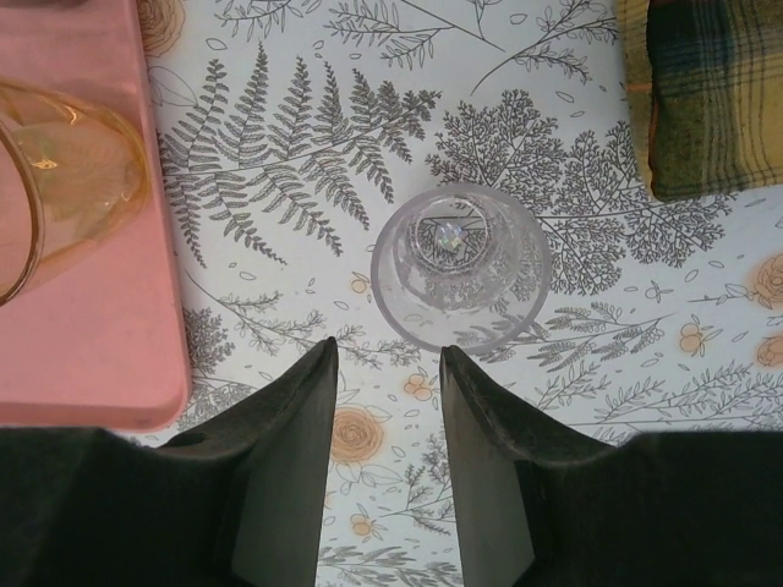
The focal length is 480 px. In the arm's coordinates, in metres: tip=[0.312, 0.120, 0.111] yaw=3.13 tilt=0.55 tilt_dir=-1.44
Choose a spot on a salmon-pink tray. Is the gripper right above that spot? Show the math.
Salmon-pink tray: at (93, 354)
Where the gripper would land: (407, 268)
Error right in the picture ≈ -0.177 m
Error up in the picture ≈ -0.054 m
Picture right, in the arm's axes = (cos(yaw), sin(yaw)) = (cos(3.13), sin(3.13)) = (-1.000, 0.012)
Picture up, in the arm's axes = (-sin(yaw), cos(yaw)) = (-0.012, -1.000)
Move = error right · picture right + error up · picture up = -0.177 · (-1.000, 0.012) + (-0.054) · (-0.012, -1.000) = (0.178, 0.052) m
Target = tip + move = (0.312, 0.120) + (0.178, 0.052) = (0.490, 0.172) m
Length of the move = √(0.178² + 0.052²) = 0.185 m
Lined up (within 0.02 m)? 0.185 ≥ 0.02, so no
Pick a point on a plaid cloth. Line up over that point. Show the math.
Plaid cloth: at (702, 58)
Where the gripper would land: (407, 268)
Error right in the picture ≈ 0.110 m
Error up in the picture ≈ 0.091 m
Picture right, in the arm's axes = (cos(yaw), sin(yaw)) = (cos(3.13), sin(3.13)) = (-1.000, 0.012)
Picture up, in the arm's axes = (-sin(yaw), cos(yaw)) = (-0.012, -1.000)
Move = error right · picture right + error up · picture up = 0.110 · (-1.000, 0.012) + 0.091 · (-0.012, -1.000) = (-0.111, -0.090) m
Target = tip + move = (0.312, 0.120) + (-0.111, -0.090) = (0.201, 0.030) m
Length of the move = √((-0.111)² + (-0.090)²) = 0.143 m
Lined up already (within 0.02 m)? 0.143 ≥ 0.02, so no
